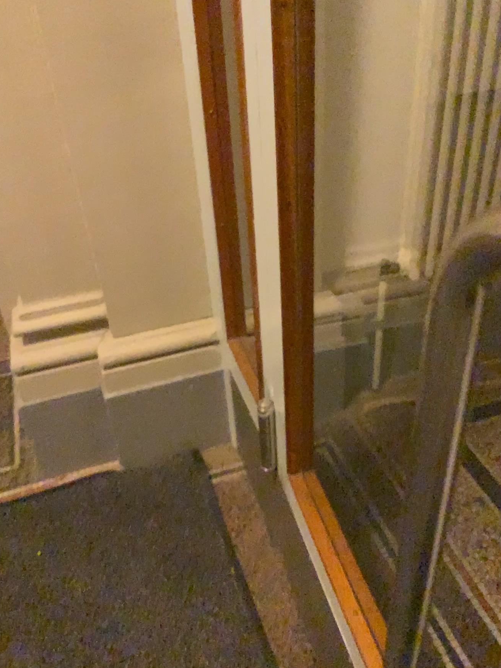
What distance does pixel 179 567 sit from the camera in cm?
153

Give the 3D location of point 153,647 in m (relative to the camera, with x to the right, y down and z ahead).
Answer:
(-0.21, 0.69, 1.37)

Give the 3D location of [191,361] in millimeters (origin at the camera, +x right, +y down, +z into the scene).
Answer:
(-160, 73, 1654)

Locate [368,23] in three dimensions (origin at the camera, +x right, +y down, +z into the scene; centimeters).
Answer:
(28, -75, 146)

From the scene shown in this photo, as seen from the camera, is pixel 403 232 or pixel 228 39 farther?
pixel 403 232

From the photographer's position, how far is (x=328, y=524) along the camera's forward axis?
1.12 meters

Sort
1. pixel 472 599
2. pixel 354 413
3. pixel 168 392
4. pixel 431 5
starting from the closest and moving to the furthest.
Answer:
1. pixel 472 599
2. pixel 431 5
3. pixel 168 392
4. pixel 354 413

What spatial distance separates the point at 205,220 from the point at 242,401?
428 mm

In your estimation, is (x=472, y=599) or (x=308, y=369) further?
(x=472, y=599)

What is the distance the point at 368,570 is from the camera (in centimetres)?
156

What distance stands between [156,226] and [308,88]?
29.0 inches

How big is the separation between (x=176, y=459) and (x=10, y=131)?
3.21 feet

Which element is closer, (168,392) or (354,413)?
(168,392)

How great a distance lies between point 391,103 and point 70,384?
113 centimetres

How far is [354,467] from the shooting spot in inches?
70.2

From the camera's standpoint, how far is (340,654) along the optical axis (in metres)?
1.33

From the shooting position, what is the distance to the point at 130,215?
1.43m

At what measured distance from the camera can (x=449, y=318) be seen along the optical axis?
4.09 feet

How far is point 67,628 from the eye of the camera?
55.8 inches

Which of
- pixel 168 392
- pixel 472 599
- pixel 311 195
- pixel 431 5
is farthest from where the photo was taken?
pixel 168 392

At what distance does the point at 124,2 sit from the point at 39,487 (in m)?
1.26

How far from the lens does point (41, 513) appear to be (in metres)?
1.68

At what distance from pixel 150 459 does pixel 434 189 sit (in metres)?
1.09
